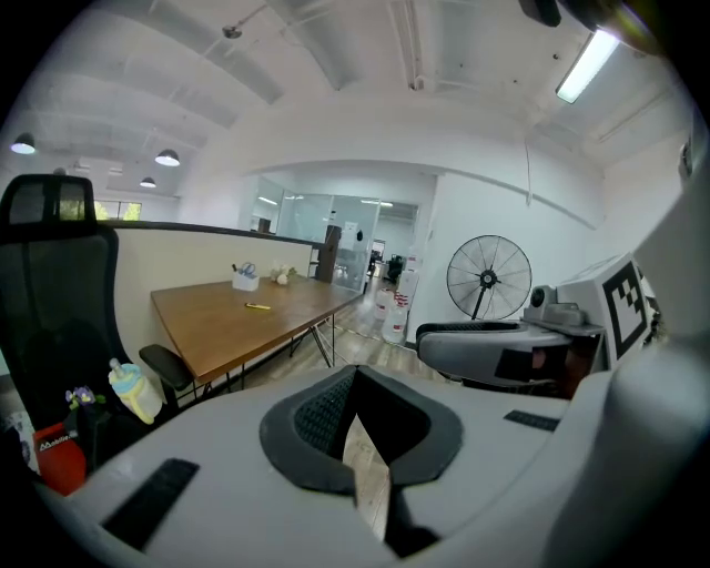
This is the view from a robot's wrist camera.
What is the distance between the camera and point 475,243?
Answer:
Looks like 54.9 inches.
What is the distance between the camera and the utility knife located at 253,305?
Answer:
Looks like 23.9 inches.
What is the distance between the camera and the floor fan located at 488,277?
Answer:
Looks like 53.6 inches.
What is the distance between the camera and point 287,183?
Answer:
Looks like 149.3 inches.
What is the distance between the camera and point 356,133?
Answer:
Looks like 72.8 inches.
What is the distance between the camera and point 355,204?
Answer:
Looks like 154.1 inches.
